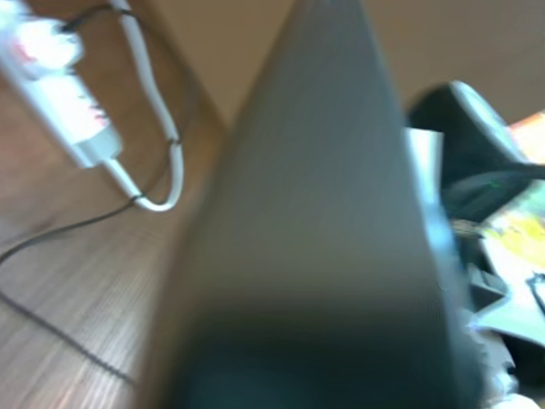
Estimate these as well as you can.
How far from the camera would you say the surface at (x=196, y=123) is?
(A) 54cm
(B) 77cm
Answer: (B) 77cm
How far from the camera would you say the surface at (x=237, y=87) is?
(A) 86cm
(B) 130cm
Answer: (A) 86cm
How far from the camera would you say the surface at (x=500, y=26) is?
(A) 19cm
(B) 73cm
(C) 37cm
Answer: (B) 73cm
